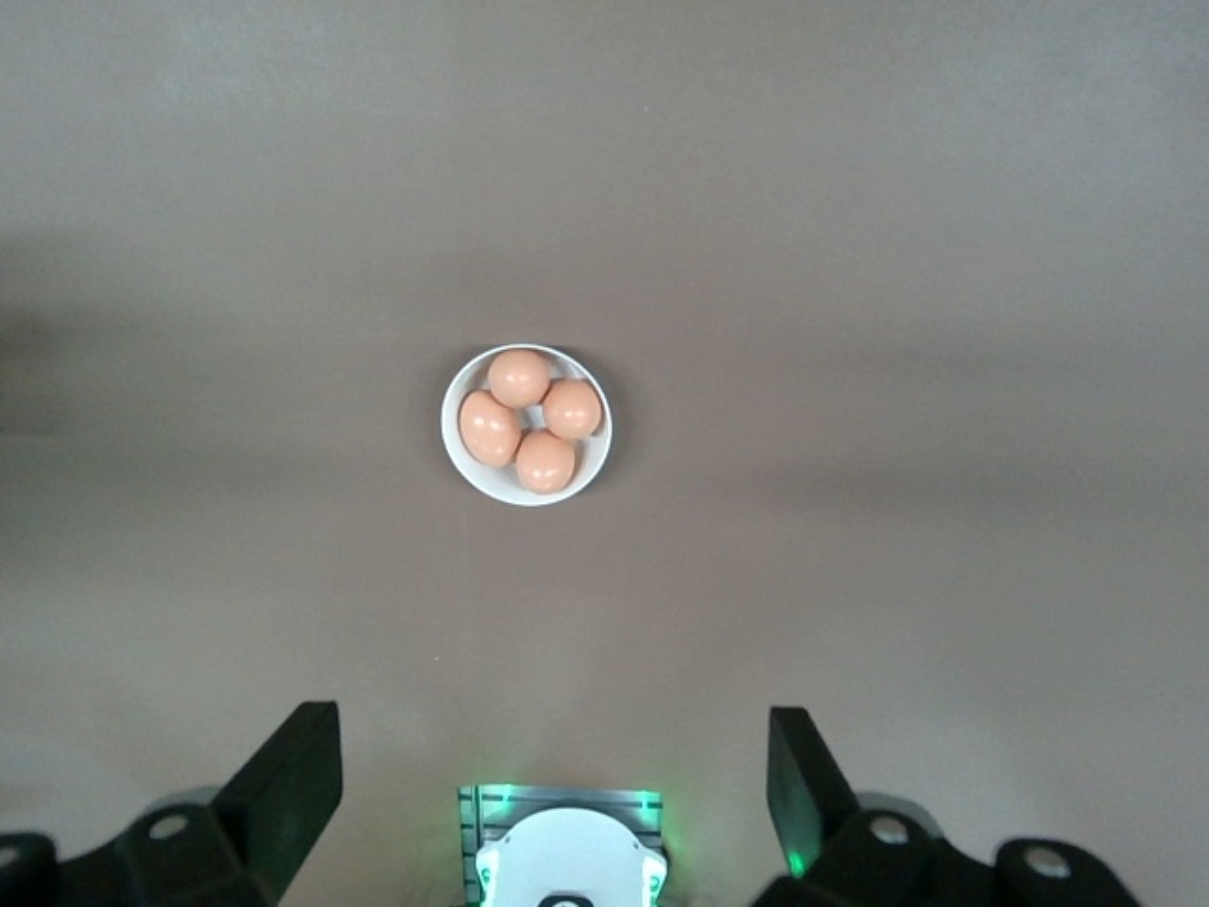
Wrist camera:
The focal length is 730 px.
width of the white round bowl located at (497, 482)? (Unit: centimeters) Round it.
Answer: approximately 12 centimeters
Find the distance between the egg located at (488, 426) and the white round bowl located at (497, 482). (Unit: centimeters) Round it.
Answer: approximately 5 centimeters
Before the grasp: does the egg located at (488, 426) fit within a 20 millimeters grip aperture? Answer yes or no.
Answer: no
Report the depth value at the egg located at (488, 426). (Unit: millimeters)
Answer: approximately 512 millimeters
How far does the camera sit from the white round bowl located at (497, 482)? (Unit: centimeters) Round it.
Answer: approximately 54 centimeters
